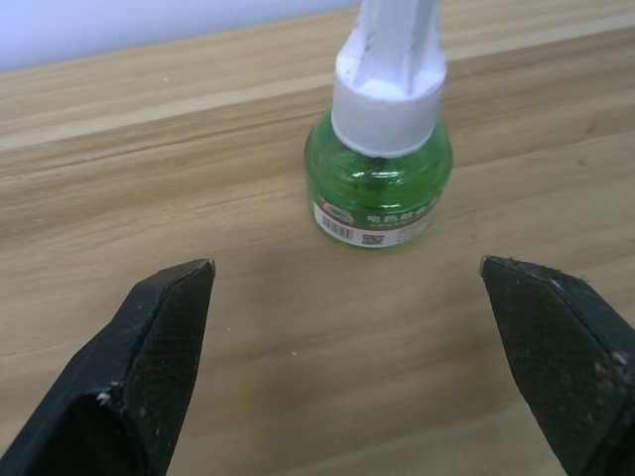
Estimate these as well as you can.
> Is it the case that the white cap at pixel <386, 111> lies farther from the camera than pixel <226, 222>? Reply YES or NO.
NO
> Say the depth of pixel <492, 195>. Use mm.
139 millimeters
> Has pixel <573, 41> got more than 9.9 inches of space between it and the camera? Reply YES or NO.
NO
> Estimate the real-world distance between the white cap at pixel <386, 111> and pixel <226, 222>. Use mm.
74 millimeters
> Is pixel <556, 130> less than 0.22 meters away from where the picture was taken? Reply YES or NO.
YES
